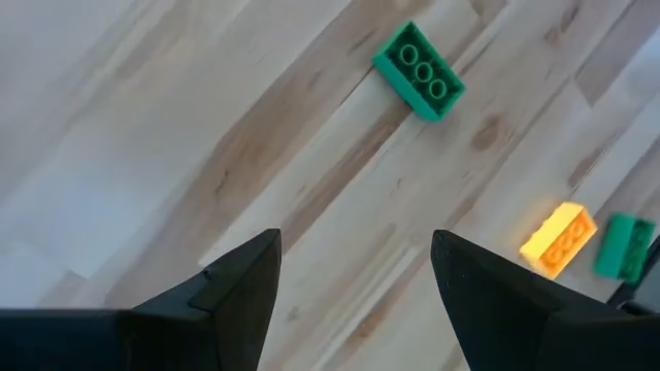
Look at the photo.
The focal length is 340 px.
1. Move the end effector until it points at the orange block near (551,248) — how far in each direction, sideways and vertical, in mm? Positive means right and down.
(183, 95)
2. So how far away from us is the orange block near (551,248) in this picture, in mm?
293
